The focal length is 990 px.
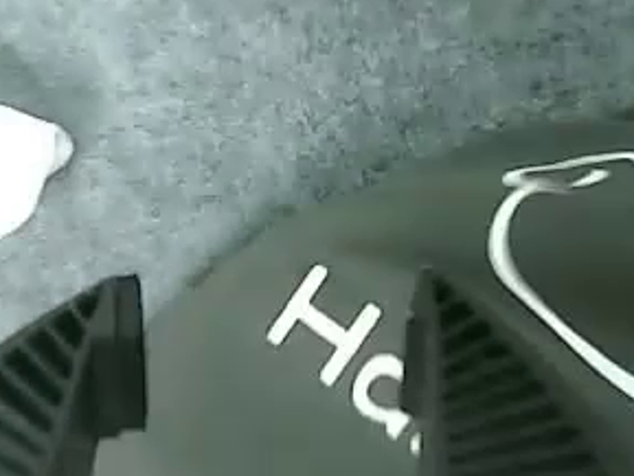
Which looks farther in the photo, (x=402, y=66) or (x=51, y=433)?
(x=402, y=66)

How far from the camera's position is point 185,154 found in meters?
0.241

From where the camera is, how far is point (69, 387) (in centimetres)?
10.9

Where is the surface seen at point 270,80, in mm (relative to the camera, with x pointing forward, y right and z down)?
(239, -11, -38)

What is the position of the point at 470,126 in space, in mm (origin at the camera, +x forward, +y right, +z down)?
(237, 36, -26)

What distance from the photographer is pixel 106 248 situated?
0.244 m

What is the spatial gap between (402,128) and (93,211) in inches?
3.10

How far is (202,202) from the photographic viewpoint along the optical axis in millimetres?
241

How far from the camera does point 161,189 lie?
0.242m

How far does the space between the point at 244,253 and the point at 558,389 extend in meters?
0.115

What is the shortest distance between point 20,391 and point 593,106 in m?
0.166

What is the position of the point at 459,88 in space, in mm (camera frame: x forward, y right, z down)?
(237, 34, -35)

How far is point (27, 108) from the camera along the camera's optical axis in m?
0.243

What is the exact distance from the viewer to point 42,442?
101 millimetres

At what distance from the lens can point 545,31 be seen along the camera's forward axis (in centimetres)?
23.5

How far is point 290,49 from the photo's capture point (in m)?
0.239

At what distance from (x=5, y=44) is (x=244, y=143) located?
67 millimetres

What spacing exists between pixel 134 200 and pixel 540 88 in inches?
3.95
